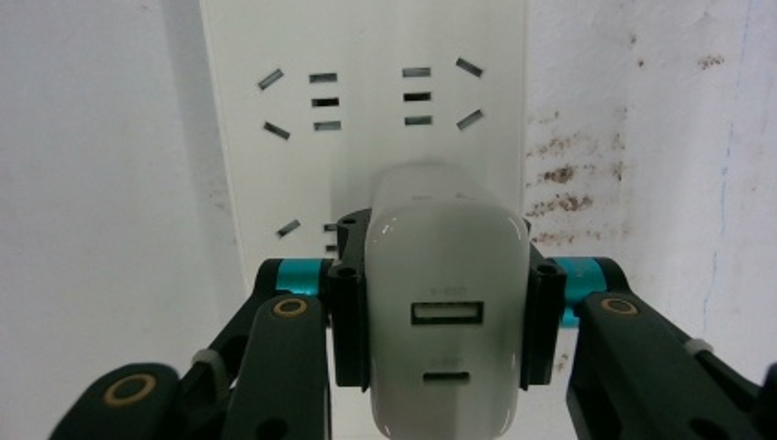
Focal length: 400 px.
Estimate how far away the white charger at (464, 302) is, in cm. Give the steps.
Actual size: about 3.0 cm
Opposite edges: (369, 302), (525, 302)
Size in the image = 525 - 369 = 156 px
Depth = focal length * actual size / size in the image = 400 * 3.0 / 156 = 7.7 cm
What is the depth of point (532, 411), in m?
0.17
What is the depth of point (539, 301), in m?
0.08
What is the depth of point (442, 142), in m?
0.11
